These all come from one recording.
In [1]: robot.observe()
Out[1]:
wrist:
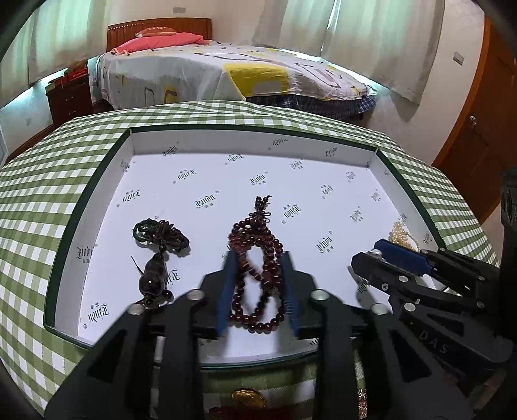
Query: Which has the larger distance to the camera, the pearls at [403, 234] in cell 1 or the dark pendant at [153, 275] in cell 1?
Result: pearls
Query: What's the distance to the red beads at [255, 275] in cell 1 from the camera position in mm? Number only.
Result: 130
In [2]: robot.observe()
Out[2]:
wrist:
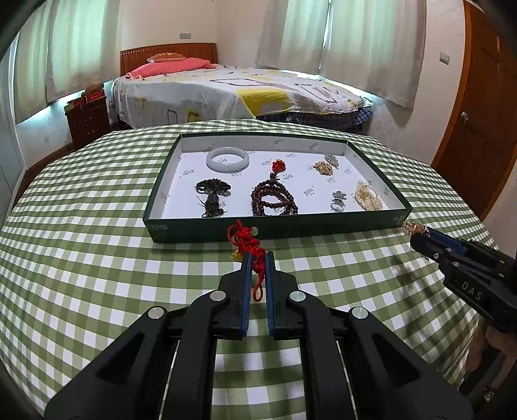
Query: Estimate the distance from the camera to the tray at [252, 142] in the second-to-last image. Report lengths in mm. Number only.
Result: 218
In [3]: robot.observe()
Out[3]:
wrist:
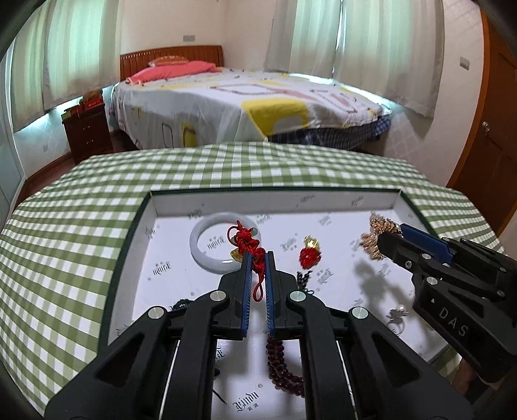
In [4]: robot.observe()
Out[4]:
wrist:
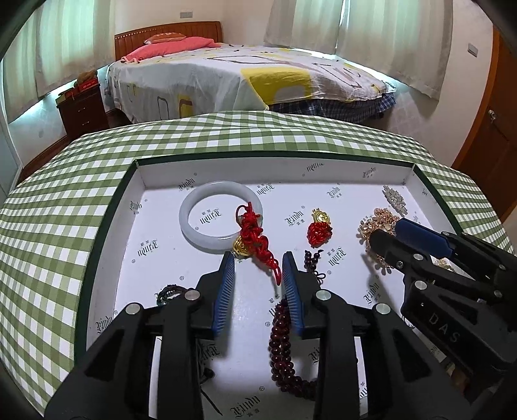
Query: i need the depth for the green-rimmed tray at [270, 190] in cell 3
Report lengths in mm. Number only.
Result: 210
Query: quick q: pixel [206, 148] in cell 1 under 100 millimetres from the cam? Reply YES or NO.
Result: NO
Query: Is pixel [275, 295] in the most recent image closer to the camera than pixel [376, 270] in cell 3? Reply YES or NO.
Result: YES
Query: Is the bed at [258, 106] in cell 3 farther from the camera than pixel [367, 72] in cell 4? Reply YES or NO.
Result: NO
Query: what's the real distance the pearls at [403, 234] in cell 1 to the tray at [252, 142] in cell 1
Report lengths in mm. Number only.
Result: 192
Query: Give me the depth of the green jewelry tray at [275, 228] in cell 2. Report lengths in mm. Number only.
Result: 192
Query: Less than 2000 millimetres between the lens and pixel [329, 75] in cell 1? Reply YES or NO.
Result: YES
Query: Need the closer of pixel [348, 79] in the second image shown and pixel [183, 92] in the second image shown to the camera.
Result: pixel [183, 92] in the second image shown
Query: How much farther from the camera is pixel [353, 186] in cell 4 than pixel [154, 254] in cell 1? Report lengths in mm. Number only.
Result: 85
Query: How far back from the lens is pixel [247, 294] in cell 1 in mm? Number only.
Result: 121
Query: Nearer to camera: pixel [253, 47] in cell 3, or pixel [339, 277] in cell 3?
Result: pixel [339, 277] in cell 3
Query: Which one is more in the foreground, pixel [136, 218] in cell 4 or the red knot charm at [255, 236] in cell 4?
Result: red knot charm at [255, 236] in cell 4
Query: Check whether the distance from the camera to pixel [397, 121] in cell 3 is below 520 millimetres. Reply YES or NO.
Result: NO
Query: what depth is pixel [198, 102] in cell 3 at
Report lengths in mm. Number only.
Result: 457
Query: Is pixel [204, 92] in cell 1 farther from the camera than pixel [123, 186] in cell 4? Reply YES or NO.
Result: YES
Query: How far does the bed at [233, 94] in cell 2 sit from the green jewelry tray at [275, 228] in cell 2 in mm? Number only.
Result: 470
